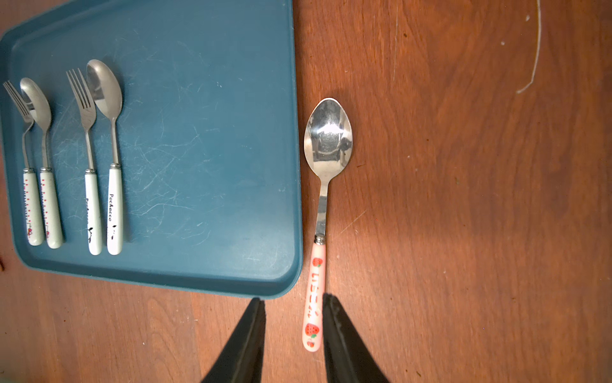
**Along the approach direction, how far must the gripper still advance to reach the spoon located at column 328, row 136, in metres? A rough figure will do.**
0.08

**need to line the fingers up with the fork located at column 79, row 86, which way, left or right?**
left

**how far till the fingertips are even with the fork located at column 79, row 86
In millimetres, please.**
179

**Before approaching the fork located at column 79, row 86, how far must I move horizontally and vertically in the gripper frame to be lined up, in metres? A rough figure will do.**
0.23 left, 0.08 up

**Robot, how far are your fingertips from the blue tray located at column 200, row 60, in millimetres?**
195

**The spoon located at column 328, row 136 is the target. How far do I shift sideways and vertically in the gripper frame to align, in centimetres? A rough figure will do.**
2 right, 5 up

